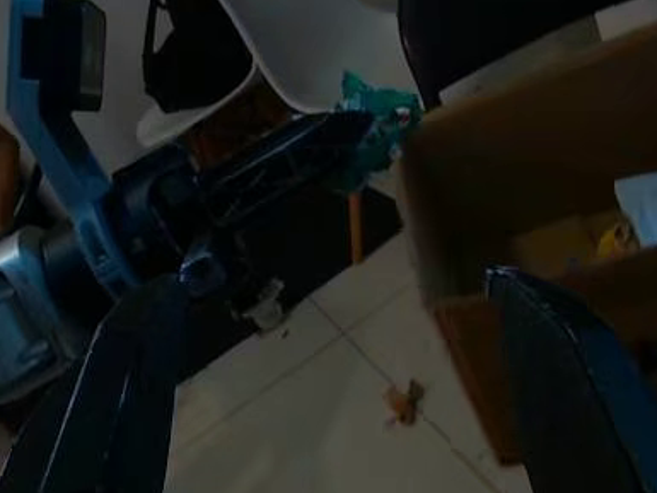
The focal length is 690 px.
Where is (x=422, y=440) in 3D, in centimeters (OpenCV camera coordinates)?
(13.6, 28.6, 105.7)

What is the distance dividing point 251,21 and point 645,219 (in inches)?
35.34

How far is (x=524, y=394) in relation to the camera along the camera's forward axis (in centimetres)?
10.1

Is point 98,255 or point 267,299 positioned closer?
point 98,255

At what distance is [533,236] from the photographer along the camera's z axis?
0.726 m

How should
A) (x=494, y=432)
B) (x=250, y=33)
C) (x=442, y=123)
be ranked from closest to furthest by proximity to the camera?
(x=494, y=432), (x=442, y=123), (x=250, y=33)

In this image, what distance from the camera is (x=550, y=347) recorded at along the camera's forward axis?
0.300ft

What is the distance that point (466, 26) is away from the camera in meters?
0.750

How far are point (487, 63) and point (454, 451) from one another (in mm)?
562

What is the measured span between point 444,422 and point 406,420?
61 millimetres

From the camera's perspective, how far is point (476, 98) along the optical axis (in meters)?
0.667

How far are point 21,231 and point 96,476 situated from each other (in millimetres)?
230

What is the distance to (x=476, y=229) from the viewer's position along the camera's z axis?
2.405 ft

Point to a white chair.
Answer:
[287, 5]

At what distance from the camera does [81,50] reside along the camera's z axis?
0.244 m

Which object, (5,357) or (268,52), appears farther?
(268,52)

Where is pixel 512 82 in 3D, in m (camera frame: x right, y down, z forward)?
(0.174, -0.157, 0.658)

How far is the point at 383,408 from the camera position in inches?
44.61
